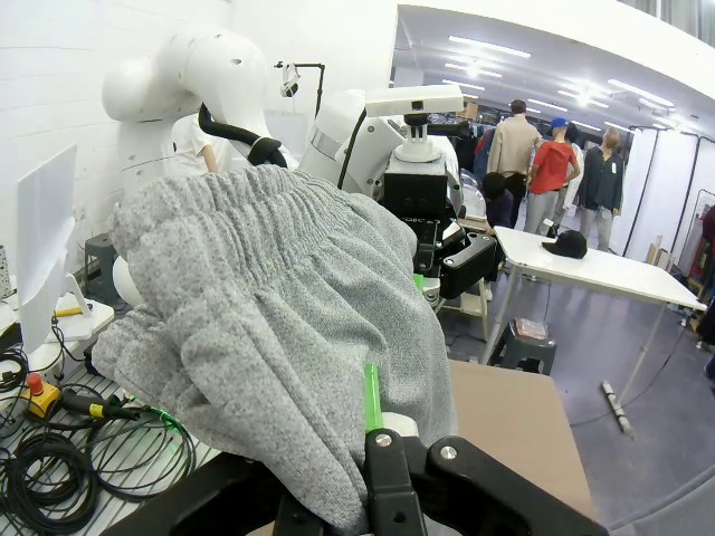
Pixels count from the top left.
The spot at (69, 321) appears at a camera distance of 0.92 meters.
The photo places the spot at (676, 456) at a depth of 1.68 meters.
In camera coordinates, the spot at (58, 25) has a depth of 1.73 meters.
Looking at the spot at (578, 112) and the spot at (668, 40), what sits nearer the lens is the spot at (668, 40).
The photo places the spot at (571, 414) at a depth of 2.07 meters.
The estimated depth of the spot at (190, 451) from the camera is 0.71 meters.
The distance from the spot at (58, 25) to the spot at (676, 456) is 4.69 meters.
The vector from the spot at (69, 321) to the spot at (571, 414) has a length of 2.45 meters.
